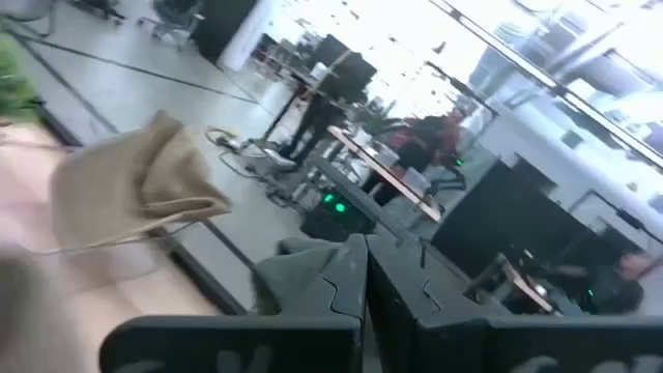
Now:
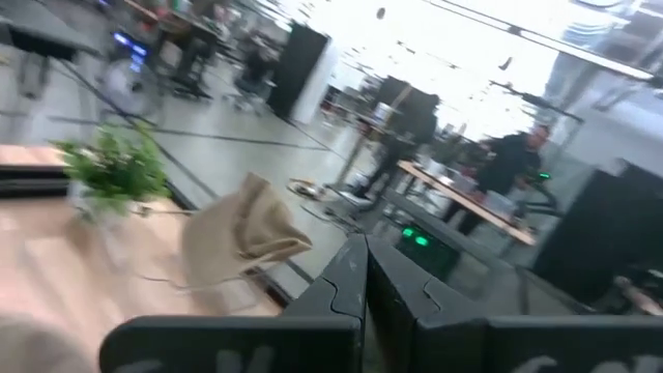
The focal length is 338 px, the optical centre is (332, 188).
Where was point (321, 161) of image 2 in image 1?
[247, 113]
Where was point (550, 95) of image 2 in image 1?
[472, 86]
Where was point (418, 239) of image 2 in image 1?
[337, 206]
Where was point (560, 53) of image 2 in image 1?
[489, 47]
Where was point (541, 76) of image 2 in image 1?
[468, 65]
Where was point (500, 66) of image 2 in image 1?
[435, 49]
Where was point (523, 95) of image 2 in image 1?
[452, 80]
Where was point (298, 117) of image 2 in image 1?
[228, 62]
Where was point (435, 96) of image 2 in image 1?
[372, 66]
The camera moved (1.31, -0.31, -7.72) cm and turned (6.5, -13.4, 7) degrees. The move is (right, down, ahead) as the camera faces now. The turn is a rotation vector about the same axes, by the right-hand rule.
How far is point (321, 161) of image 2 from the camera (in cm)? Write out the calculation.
Match in image 1: (247, 113)
Lens distortion: small
Corrected for the turn = (247, 113) rotated by (-6.5, 13.4, -7) degrees = (323, 160)
Parallax in x = 323 - 321 = 2 px, too small to triangulate
Estimated depth ≈ 502.1 cm
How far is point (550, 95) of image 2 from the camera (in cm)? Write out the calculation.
Match in image 1: (472, 86)
Lens distortion: small
Corrected for the turn = (472, 86) rotated by (-6.5, 13.4, -7) degrees = (556, 93)
Parallax in x = 556 - 550 = 6 px, too small to triangulate
Estimated depth ≈ 342.3 cm
